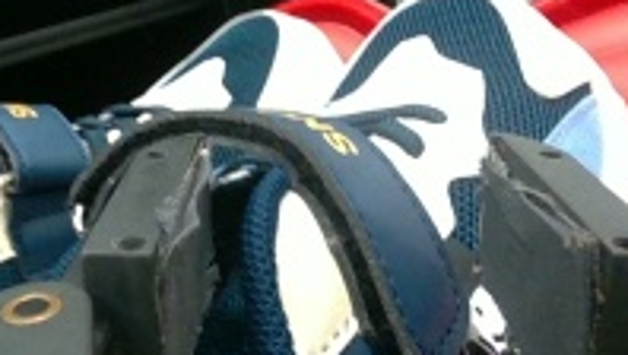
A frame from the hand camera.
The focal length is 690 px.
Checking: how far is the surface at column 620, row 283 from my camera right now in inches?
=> Maybe 2.8in.
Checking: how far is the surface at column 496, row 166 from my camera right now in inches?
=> Maybe 3.8in.
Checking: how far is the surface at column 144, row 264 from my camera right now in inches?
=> Maybe 2.9in.
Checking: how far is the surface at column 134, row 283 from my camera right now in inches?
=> Maybe 3.0in.
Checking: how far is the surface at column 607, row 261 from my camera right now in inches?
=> Maybe 2.8in.
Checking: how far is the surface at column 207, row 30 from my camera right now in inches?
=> Maybe 55.8in.
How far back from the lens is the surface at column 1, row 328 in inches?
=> Roughly 2.7in from the viewpoint.
